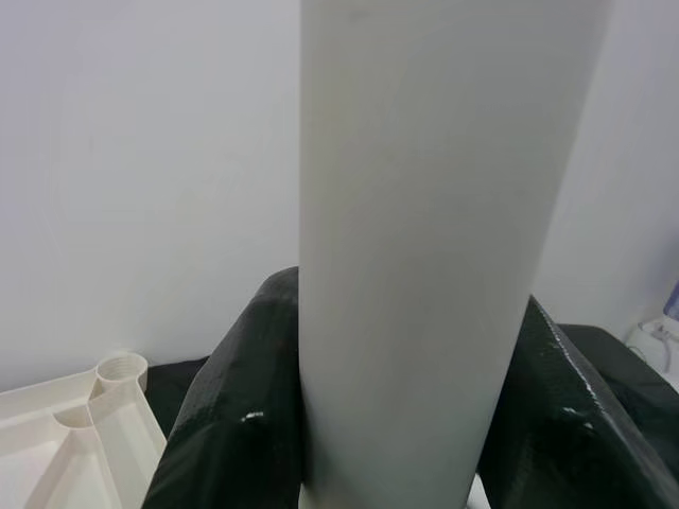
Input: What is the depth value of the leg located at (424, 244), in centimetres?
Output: The depth is 5.3cm.
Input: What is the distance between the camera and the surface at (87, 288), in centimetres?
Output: Close to 42.6cm.
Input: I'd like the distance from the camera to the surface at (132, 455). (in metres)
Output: It's about 0.388m away.
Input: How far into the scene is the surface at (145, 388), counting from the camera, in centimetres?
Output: 46.7cm.
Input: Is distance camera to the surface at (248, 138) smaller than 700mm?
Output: yep
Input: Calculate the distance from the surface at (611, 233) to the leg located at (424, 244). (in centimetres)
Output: Straight line: 90.6cm.
